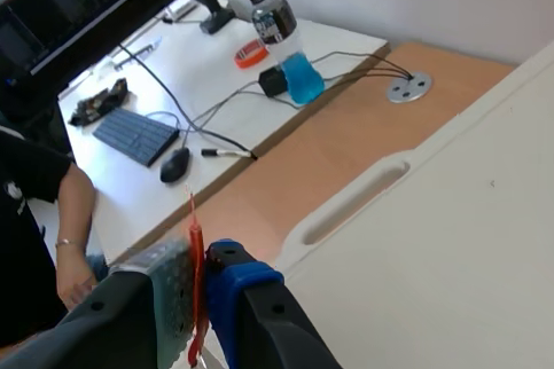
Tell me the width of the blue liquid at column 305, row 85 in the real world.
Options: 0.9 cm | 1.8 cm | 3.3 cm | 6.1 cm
6.1 cm
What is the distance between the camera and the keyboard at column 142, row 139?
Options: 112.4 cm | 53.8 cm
112.4 cm
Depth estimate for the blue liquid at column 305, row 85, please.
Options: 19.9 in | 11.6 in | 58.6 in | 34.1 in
34.1 in
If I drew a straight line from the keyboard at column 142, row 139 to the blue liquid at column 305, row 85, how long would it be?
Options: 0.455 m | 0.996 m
0.455 m
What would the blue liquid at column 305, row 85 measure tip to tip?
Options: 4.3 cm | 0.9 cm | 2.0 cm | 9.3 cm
9.3 cm
